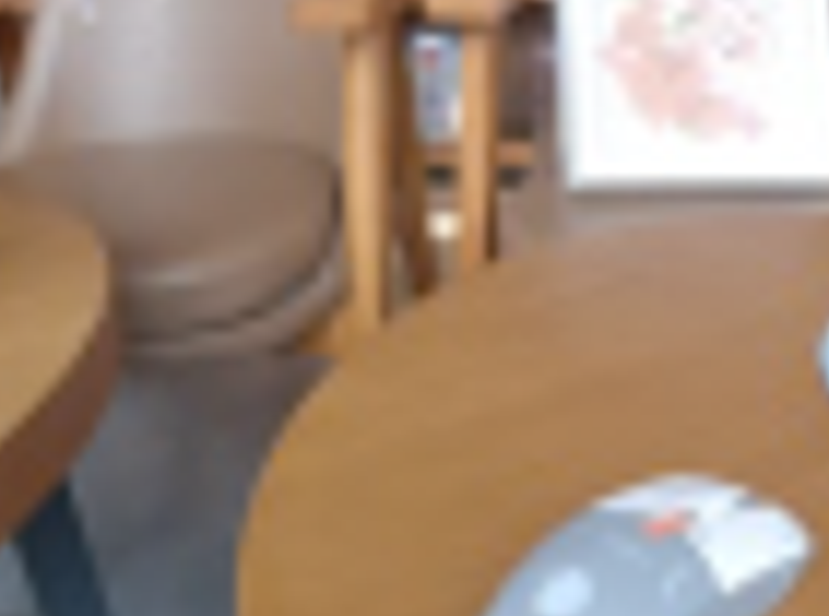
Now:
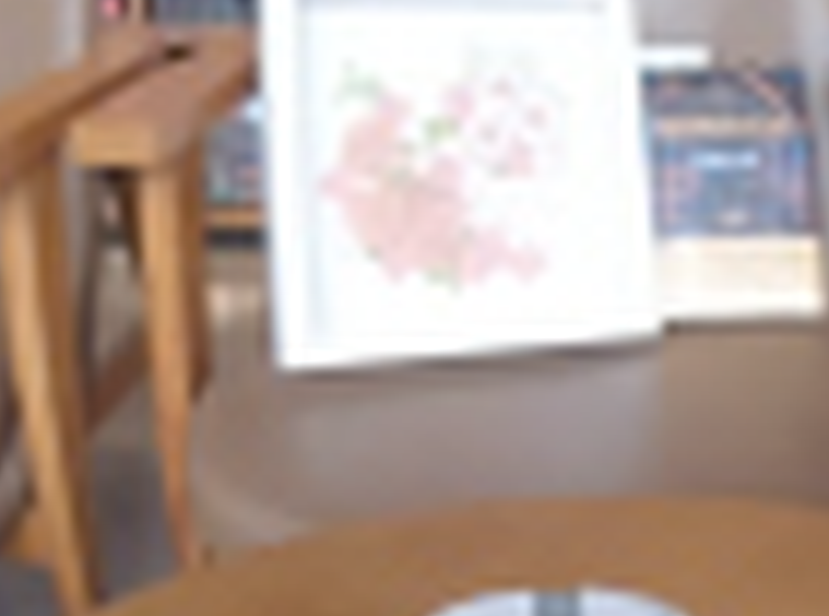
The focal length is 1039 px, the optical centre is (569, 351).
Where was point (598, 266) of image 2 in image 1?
[804, 130]
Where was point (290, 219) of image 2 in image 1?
[580, 76]
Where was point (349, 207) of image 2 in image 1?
[621, 72]
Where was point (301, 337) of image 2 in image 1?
[589, 162]
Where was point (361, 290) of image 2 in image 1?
[631, 133]
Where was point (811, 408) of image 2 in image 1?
out of view
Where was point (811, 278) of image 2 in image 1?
out of view
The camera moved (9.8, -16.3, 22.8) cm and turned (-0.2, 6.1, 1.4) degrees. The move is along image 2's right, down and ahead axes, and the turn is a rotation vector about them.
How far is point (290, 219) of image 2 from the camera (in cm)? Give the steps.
Match in image 1: (580, 76)
Lens distortion: too large to triangulate
Depth by eye ≈ 70.4 cm
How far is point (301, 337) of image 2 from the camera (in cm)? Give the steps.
Match in image 1: (589, 162)
Lens distortion: small
With the camera's turn undone = (589, 162) rotated by (0.2, -6.1, -1.4) degrees = (473, 158)
Shift in y = 158 - 337 = -179 px
Pixels from centre = 158 - 351 = -193 px
Depth = (focal length · move down - pixels from centre · move ahead) / shift = (1039 · (-16.3) - (-193) · 22.8) / (-179) = (-16935.7 - (-4400.4)) / (-179) = -12535.3 / (-179) = 70.0 cm
